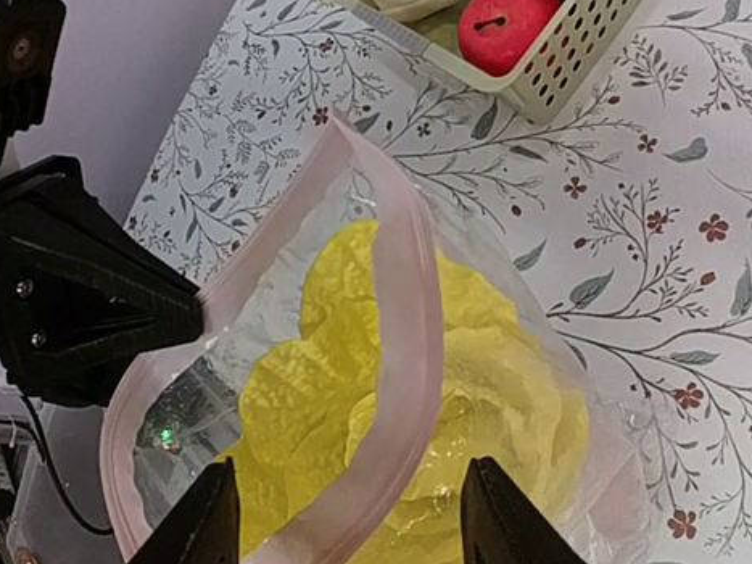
For the fingers to point straight at the red round fruit at pixel (506, 20), how much horizontal and vertical travel is needed? (in millimetres) Leave out the unit. Use signs: + is right and up. [101, 55]
How far ahead of your fingertips is the red round fruit at pixel (506, 20), counting only the way the gripper faces? (in millimetres) Leave out the unit. 274
